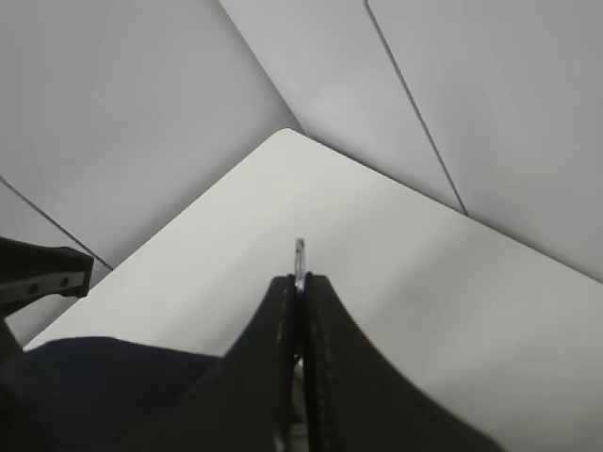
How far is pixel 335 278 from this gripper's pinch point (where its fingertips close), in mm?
319

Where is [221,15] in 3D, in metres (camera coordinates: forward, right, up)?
(0.656, -0.116, 0.273)

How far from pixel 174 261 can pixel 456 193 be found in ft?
1.284

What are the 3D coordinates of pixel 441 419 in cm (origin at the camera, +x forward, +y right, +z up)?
(6.2, 1.8, -2.8)

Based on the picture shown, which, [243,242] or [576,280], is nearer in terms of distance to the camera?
[576,280]

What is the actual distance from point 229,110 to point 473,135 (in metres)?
0.480

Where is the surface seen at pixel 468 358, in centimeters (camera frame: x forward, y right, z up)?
(31.4, 11.1, -10.1)

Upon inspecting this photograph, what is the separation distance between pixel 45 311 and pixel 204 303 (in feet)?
1.130

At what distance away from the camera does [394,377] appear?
7.4 cm

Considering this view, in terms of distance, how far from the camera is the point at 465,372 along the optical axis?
30.8 cm

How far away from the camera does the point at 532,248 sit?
35.0 cm

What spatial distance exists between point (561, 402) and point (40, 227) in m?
0.661

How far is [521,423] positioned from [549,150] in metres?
0.157

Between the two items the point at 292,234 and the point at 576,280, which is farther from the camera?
the point at 292,234

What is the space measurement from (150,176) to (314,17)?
0.412 meters

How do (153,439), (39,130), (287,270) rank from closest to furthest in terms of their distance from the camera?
(153,439) → (287,270) → (39,130)

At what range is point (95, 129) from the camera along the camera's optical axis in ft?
2.113

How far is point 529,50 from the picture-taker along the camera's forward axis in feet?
0.688

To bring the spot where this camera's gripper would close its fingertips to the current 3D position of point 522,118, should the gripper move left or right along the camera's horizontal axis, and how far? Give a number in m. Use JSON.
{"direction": "right", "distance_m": 0.117}

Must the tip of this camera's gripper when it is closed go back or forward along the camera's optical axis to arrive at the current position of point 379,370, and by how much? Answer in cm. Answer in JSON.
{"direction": "back", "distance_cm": 4.6}

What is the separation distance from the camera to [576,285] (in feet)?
1.011

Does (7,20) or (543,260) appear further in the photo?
(7,20)

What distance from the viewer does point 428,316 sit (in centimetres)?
35.3

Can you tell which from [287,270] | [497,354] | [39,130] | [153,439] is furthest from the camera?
[39,130]

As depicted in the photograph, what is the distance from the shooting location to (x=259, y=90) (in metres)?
0.722

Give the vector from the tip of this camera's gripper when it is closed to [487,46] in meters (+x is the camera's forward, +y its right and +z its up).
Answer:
(0.110, 0.092, 0.106)

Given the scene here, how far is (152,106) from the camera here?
26.14 inches
